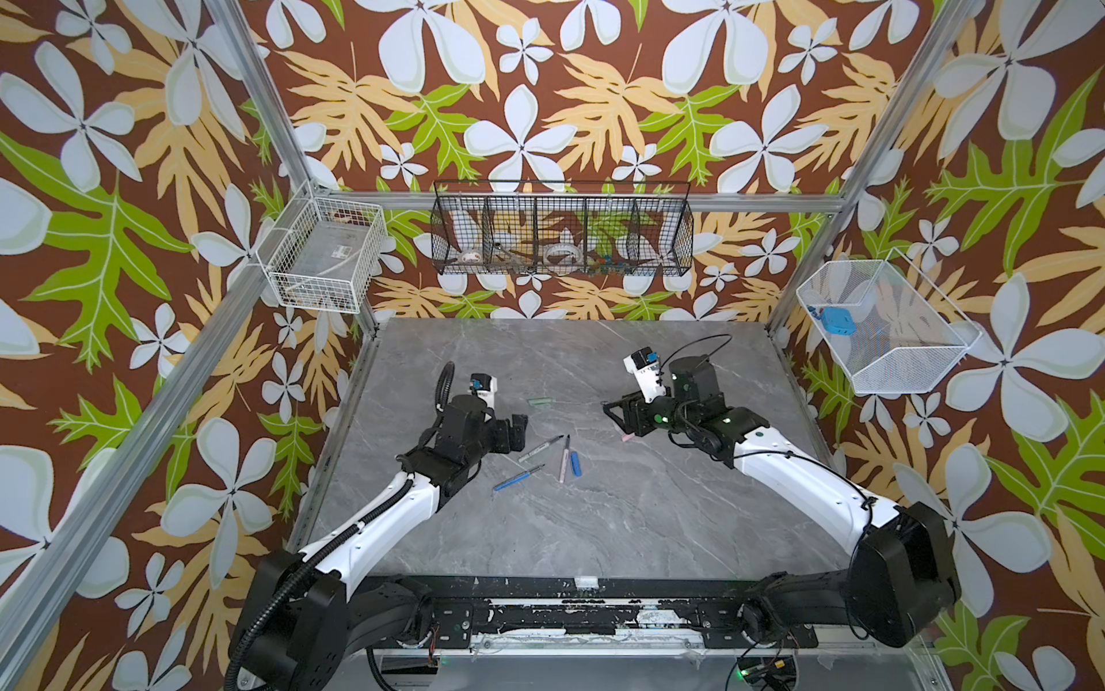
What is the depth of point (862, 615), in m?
0.455
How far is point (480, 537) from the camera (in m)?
0.857
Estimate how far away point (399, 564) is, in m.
0.821
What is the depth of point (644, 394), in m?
0.732
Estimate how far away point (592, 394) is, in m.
1.083
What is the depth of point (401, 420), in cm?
103.8
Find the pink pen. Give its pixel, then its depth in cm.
(564, 472), 94.0 cm
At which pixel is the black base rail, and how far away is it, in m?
(469, 612), 0.767 m
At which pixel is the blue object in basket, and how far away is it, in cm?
(835, 321), 87.0 cm
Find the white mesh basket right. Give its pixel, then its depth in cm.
(883, 319), 84.9 cm
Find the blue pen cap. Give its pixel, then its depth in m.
(575, 458), 0.963 m
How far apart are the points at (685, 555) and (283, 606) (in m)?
0.685
